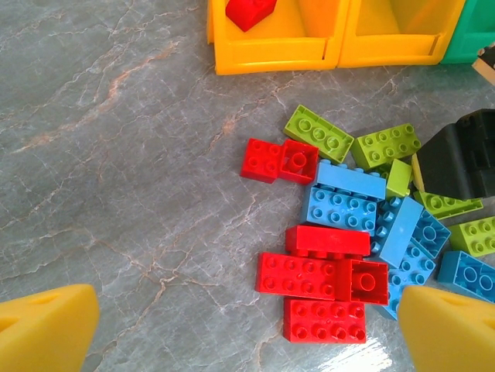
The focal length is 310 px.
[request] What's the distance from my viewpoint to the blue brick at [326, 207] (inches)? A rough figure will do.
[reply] 11 inches
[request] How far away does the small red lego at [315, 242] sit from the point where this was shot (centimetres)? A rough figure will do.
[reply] 24 centimetres
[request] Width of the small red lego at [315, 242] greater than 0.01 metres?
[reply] Yes
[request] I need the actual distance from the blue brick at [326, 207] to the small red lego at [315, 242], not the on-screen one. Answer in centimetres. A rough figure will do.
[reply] 4 centimetres
